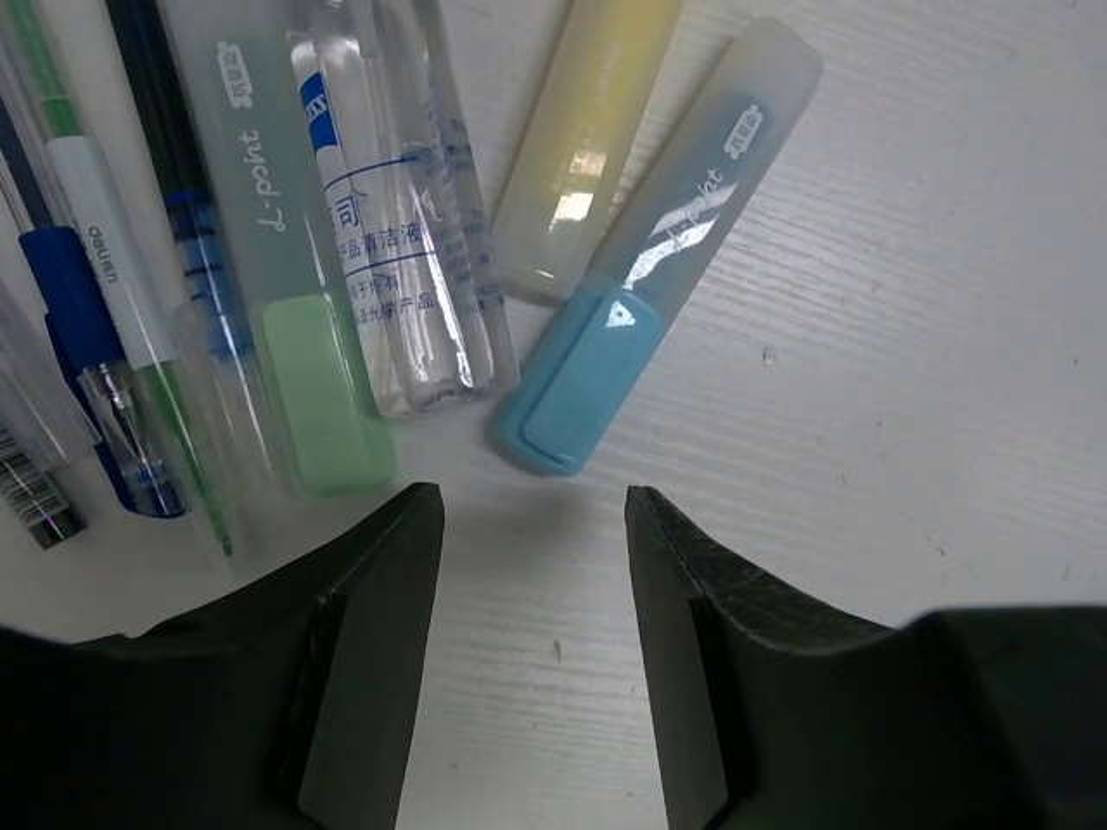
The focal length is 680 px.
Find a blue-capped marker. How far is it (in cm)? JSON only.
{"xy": [670, 232], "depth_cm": 15.6}
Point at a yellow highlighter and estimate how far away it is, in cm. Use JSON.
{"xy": [582, 130], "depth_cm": 15.1}
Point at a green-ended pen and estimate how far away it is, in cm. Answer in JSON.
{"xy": [78, 163], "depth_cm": 13.9}
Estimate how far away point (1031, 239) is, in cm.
18.7
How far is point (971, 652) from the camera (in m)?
0.033
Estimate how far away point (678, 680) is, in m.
0.088
